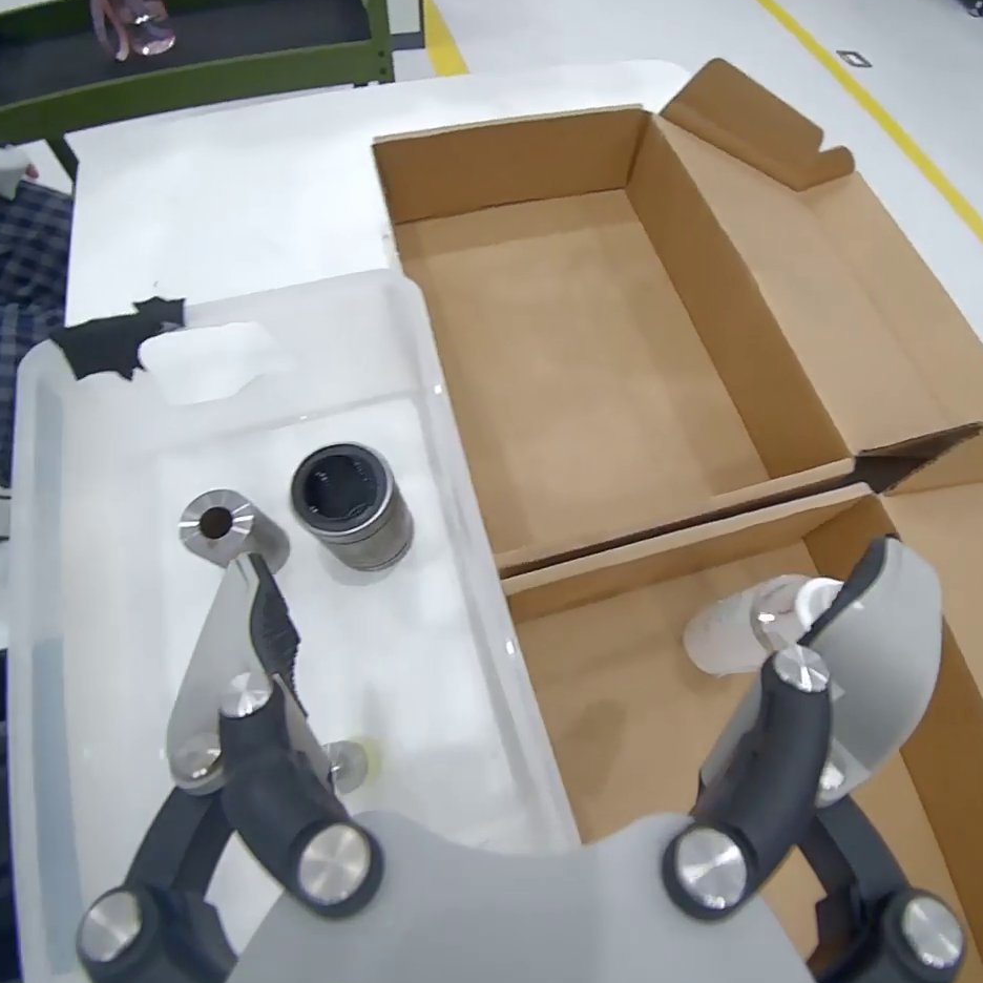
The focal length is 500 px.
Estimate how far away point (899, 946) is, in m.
0.062
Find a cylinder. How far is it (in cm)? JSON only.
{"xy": [346, 493], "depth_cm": 27.9}
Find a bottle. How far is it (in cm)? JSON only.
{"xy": [126, 15], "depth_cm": 71.0}
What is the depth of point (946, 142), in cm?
167.6
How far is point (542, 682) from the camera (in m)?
0.288
